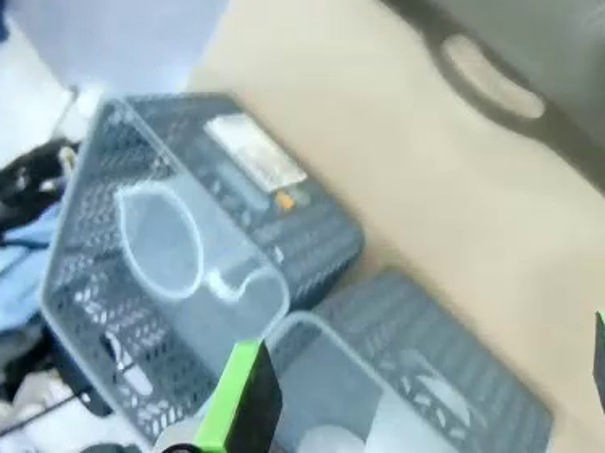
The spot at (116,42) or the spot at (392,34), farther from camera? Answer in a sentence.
The spot at (116,42) is farther.
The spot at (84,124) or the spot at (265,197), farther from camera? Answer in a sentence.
The spot at (84,124) is farther.
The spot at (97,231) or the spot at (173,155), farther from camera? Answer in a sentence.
The spot at (97,231) is farther.
